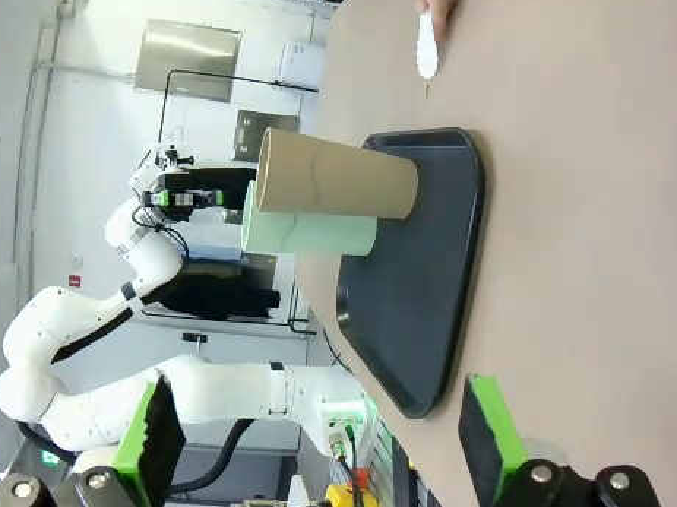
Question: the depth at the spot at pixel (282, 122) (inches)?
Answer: 164.8

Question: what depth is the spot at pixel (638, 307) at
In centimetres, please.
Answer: 24.3

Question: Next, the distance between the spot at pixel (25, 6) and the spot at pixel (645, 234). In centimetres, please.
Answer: 394.5

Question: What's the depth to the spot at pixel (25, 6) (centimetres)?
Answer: 294.5

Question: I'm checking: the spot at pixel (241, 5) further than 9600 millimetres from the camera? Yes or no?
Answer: No

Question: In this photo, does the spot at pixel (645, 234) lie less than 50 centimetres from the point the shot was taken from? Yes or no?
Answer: Yes

